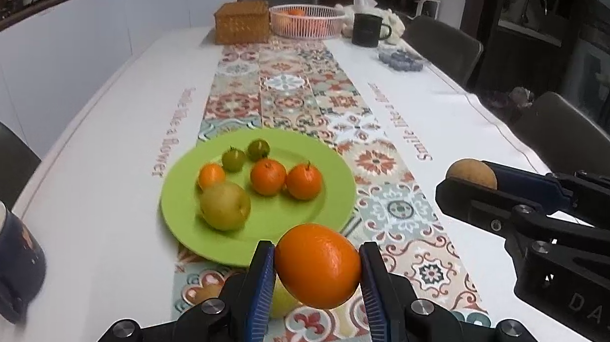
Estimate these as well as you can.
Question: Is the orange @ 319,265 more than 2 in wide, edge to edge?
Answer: Nope.

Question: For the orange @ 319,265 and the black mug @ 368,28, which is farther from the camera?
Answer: I'd go with the black mug.

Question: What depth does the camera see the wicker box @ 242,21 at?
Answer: 77.1 cm or so.

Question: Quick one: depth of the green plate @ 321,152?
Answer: It's roughly 39.0 cm from the lens.

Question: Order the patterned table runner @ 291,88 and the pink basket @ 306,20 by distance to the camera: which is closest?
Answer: I'd say the patterned table runner.

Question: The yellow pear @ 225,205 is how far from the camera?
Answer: Maybe 27.4 cm.

